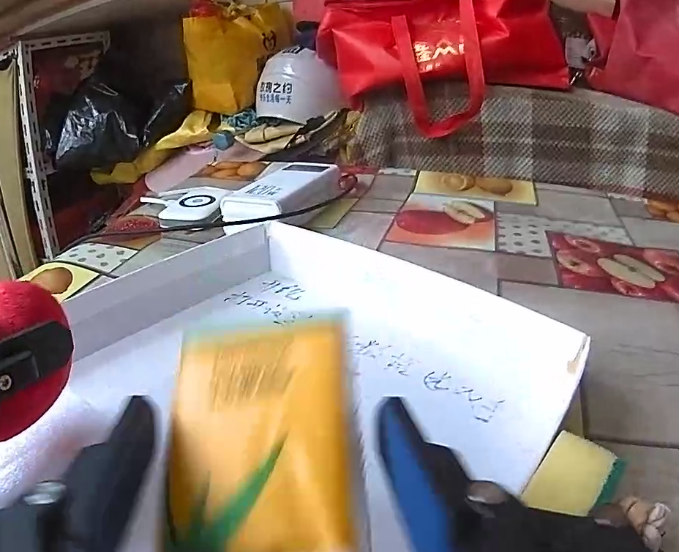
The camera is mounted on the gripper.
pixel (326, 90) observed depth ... 83.1cm
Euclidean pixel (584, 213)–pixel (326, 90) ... 55.3cm
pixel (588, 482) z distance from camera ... 11.7cm
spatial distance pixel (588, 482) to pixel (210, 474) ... 11.5cm
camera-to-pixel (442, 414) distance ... 21.4cm
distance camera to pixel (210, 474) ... 10.1cm
